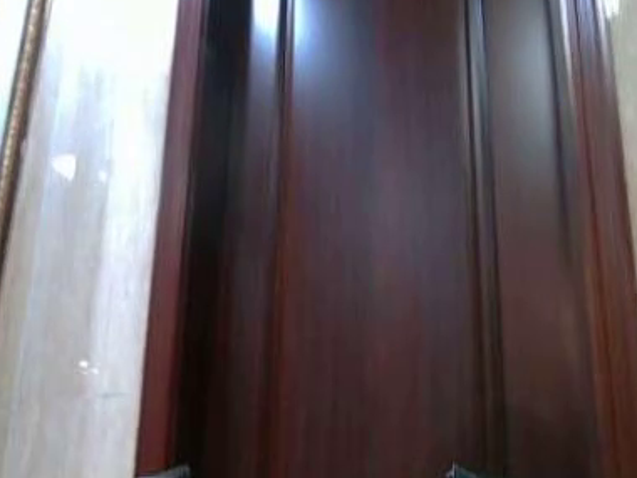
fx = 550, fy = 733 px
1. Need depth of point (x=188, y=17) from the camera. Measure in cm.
112.6
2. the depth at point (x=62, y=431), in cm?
100.4
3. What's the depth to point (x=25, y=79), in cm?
115.2
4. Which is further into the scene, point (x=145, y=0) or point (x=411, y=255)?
point (x=145, y=0)
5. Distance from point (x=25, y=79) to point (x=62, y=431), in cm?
56.7
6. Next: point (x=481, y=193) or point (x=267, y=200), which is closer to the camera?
point (x=481, y=193)
